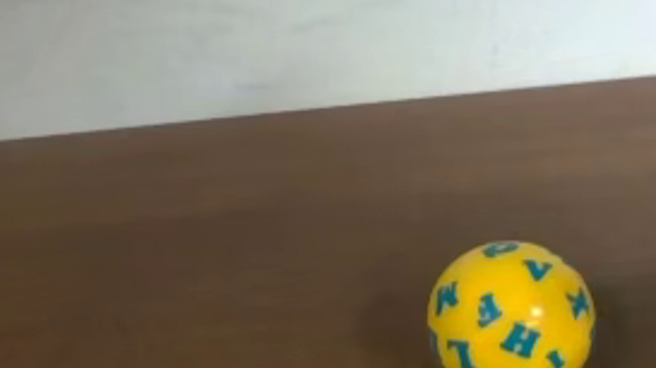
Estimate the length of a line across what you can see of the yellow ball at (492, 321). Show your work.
Actual size ≈ 6.7 cm
Edges: (428, 321), (594, 321)
Size in the image = 594 - 428 = 166 px
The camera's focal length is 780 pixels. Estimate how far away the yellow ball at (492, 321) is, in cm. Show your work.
Depth = focal length × actual size / size in the image = 780 × 6.7 / 166 = 31.5 cm
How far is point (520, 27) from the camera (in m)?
0.61
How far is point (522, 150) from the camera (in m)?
0.54
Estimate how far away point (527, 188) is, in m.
0.49
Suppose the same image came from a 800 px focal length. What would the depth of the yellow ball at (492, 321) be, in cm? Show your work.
Depth = focal length × actual size / size in the image = 800 × 6.7 / 166 = 32.3 cm
